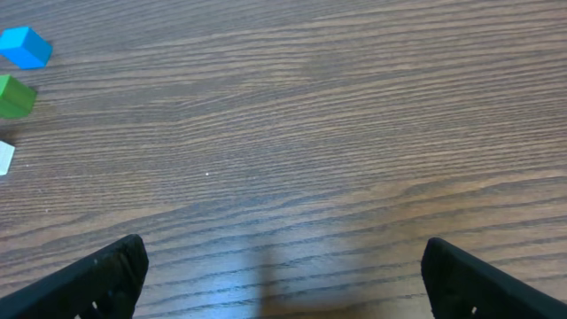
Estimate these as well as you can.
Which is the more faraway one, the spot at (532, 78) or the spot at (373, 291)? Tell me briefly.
That's the spot at (532, 78).

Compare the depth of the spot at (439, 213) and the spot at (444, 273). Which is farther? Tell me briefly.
The spot at (439, 213) is further away.

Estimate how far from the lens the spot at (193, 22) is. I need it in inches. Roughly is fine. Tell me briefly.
The camera is 11 in from the spot at (193, 22).

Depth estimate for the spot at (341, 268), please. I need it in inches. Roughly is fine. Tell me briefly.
About 7 in from the camera.

